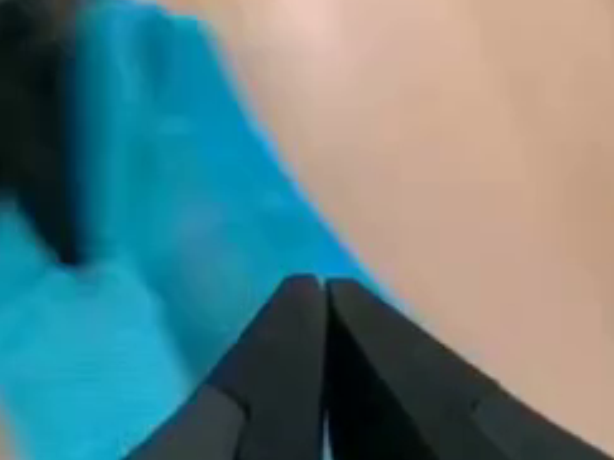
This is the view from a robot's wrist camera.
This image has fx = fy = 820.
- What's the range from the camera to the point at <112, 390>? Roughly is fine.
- Depth: 20 cm.
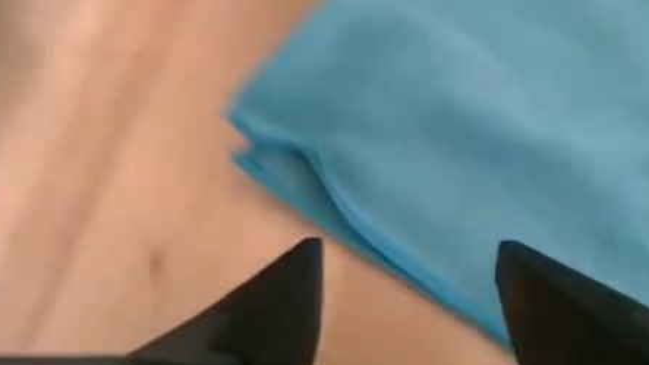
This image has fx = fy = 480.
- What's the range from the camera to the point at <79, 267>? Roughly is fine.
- Depth: 17 cm.
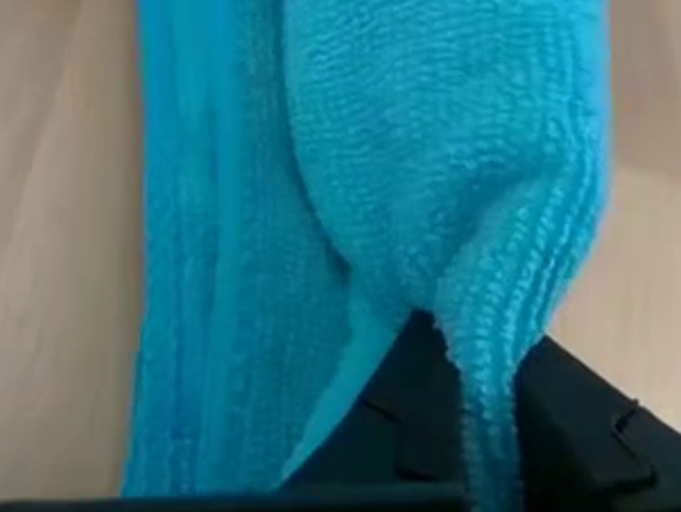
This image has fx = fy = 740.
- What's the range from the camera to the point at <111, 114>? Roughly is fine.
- Depth: 12 cm.
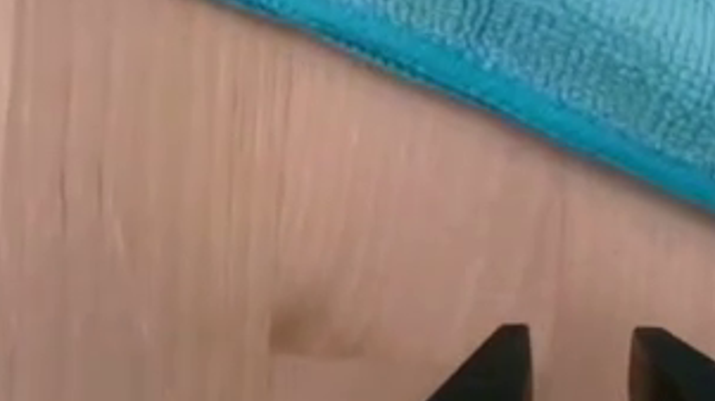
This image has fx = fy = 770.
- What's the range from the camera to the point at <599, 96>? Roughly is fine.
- Depth: 12 cm.
